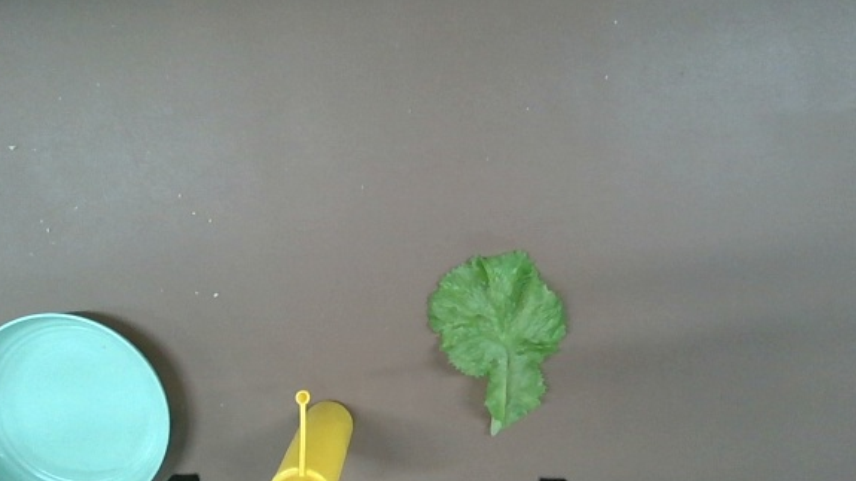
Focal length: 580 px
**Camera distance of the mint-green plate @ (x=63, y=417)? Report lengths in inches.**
22 inches

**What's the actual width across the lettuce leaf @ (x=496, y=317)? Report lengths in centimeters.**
11 centimeters

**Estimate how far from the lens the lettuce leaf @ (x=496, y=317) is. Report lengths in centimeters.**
52 centimeters

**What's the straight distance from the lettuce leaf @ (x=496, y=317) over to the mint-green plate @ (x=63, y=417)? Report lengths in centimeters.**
42 centimeters

